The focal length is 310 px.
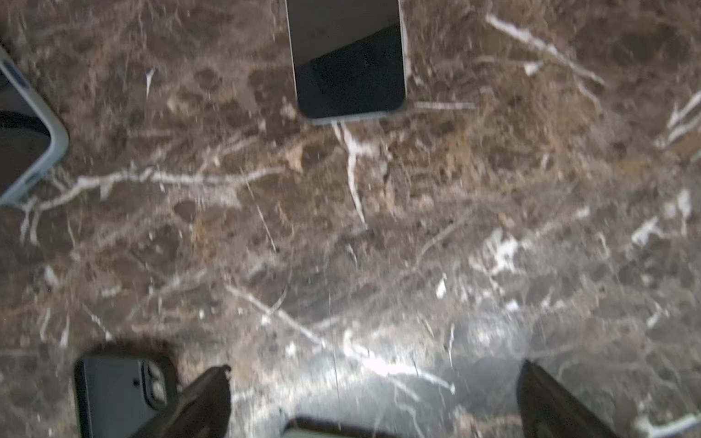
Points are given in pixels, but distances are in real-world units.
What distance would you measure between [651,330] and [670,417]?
0.059 meters

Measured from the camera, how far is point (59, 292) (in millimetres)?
244

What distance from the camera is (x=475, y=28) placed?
0.184 metres

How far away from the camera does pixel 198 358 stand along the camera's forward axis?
0.774ft

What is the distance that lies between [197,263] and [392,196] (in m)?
0.144

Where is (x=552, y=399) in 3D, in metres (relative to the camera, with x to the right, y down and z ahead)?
(0.050, 0.041, 0.073)

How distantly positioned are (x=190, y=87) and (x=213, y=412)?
19.3cm

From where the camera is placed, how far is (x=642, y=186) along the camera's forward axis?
0.182 meters

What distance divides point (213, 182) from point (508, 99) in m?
0.203

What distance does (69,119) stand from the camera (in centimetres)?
22.7

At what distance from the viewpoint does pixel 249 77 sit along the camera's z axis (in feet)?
0.679

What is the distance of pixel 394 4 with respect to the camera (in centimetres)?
18.3

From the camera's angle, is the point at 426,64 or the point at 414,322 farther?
the point at 414,322

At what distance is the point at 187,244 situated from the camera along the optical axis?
8.93 inches

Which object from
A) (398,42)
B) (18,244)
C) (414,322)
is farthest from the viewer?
(18,244)

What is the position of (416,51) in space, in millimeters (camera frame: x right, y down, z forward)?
(43, -101, 191)

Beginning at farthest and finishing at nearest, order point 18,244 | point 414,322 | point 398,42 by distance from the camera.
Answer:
point 18,244 → point 414,322 → point 398,42

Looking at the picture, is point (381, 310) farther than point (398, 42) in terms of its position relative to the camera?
Yes

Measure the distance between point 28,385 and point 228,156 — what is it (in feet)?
0.744

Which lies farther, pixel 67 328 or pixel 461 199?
pixel 67 328

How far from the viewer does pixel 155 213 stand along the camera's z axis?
0.744 ft

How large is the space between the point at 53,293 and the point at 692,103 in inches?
17.73

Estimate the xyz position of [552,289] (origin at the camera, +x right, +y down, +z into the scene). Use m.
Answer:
(0.135, 0.044, 0.197)
